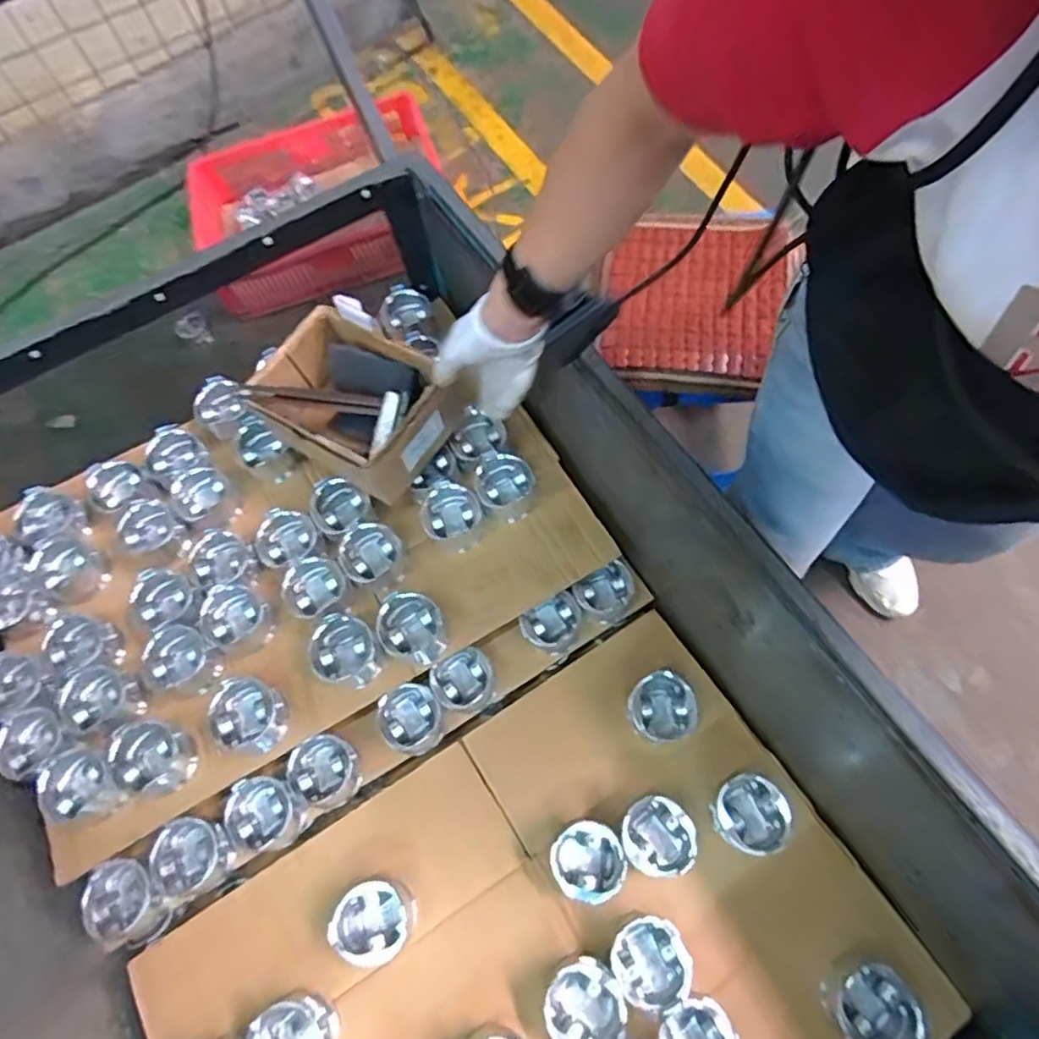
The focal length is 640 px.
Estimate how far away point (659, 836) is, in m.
0.626
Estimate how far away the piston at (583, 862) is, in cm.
65.7
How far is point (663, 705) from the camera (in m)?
0.681
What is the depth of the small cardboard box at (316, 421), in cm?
74.7
